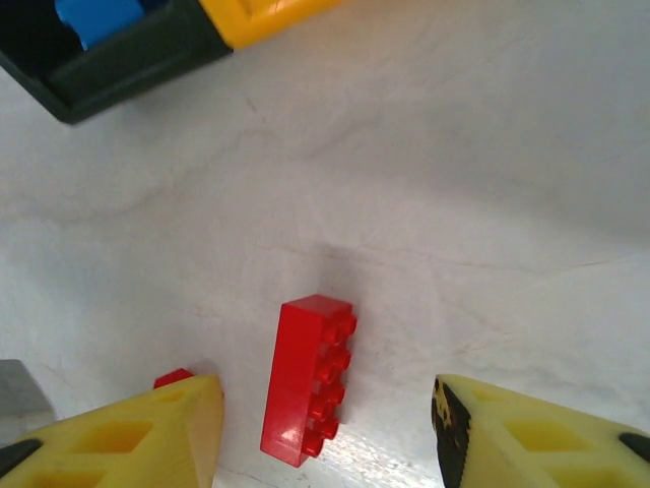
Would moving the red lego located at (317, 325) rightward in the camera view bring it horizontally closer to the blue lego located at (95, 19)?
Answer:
no
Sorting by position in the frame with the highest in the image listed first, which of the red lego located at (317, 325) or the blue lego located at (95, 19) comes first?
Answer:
the blue lego
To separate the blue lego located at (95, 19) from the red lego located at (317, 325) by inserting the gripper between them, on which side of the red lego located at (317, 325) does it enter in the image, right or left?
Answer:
left
